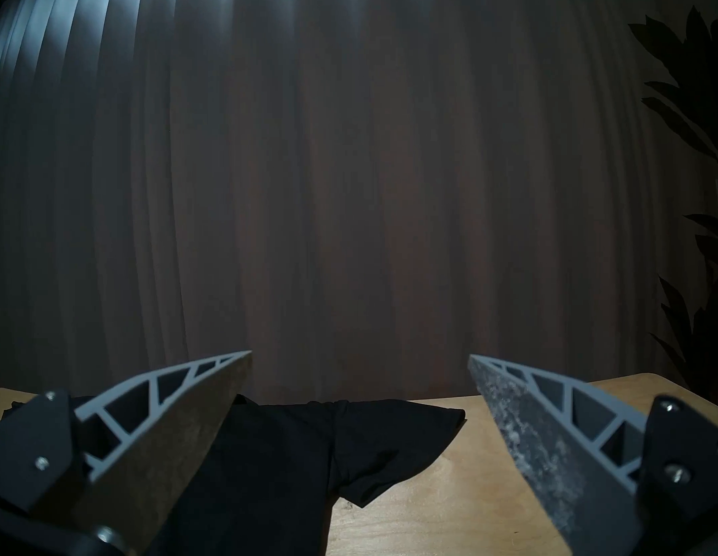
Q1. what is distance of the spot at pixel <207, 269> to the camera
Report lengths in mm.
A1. about 1060 mm

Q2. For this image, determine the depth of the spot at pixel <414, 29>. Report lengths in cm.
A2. about 92.7 cm

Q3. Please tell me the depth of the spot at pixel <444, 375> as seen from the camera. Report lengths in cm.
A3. about 104.2 cm

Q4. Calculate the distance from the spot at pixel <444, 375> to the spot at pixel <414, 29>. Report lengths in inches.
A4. about 43.8 in

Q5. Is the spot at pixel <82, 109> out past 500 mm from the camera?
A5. yes

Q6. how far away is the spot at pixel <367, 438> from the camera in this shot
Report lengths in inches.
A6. about 13.4 in

